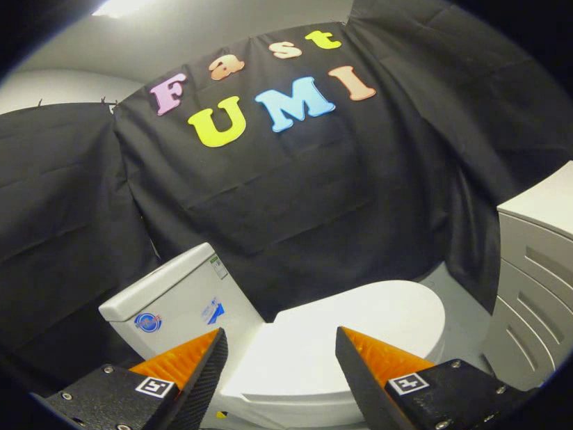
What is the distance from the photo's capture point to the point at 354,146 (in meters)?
1.071

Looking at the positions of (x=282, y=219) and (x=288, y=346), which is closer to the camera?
(x=288, y=346)

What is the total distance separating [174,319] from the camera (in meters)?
0.339

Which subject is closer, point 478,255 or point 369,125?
point 478,255

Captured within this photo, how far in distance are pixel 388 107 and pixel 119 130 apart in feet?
5.693

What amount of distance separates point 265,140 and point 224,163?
10.01 inches

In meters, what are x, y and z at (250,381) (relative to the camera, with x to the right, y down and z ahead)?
(-0.068, 0.354, 0.312)

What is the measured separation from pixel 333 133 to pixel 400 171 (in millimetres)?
403

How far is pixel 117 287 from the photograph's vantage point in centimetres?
91.0

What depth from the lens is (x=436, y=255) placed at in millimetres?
1065

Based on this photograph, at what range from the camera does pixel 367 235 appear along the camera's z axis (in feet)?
3.586

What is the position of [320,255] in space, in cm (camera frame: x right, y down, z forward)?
(17.2, 23.1, 113.1)

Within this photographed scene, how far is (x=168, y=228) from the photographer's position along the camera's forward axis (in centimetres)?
117.3

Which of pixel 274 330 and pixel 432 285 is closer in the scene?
pixel 274 330

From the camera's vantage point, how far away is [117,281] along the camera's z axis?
0.919 metres

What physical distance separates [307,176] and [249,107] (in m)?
0.575

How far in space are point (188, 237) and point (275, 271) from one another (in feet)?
1.753

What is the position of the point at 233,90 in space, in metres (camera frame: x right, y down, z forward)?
(-0.317, -0.879, 1.174)

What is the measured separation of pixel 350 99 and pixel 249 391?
1.400 m

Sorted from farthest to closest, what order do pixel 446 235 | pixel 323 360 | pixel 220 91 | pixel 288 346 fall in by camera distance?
pixel 220 91, pixel 446 235, pixel 288 346, pixel 323 360

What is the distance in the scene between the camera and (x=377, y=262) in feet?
3.612

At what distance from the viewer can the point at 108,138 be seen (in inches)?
45.41

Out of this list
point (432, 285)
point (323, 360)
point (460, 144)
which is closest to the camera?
point (323, 360)
